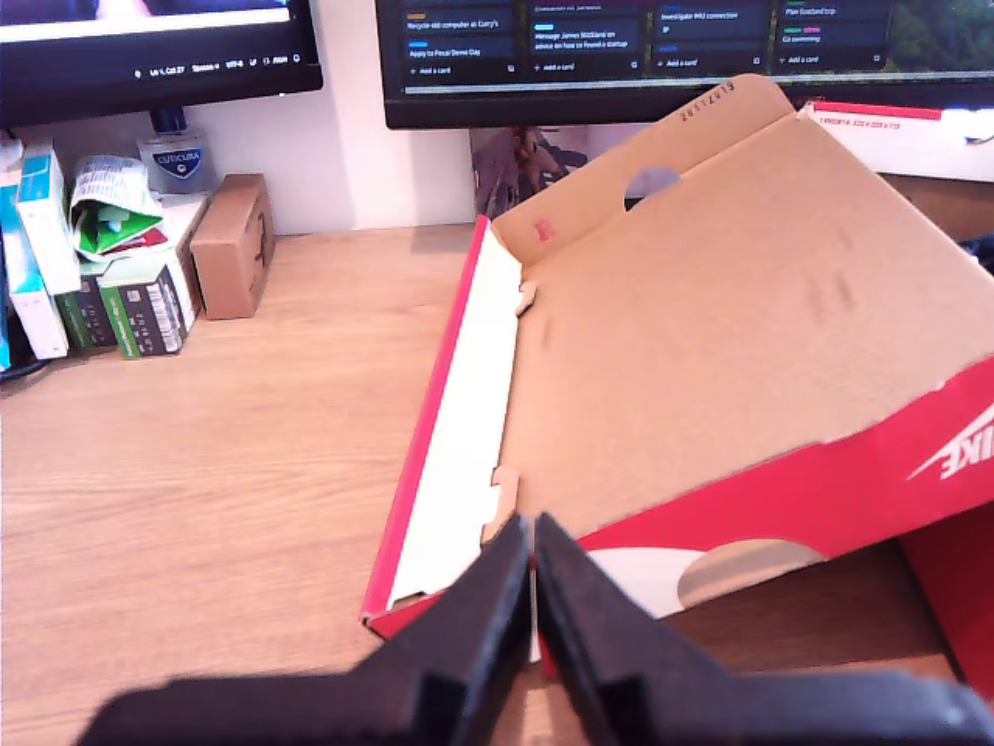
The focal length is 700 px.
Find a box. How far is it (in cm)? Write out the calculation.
Position in the image: (726, 373)
Endpoints: (411, 446), (964, 255)
Size in the image = sqrt((964 - 411)**2 + (446 - 255)**2) = 585 px
True size ~ 21.6 cm
Distance from the camera = focal length * true size / size in the image = 700 * 21.6 / 585 = 25.8 cm
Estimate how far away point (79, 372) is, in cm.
42.2
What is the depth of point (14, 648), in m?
0.260
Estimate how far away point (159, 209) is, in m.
0.451
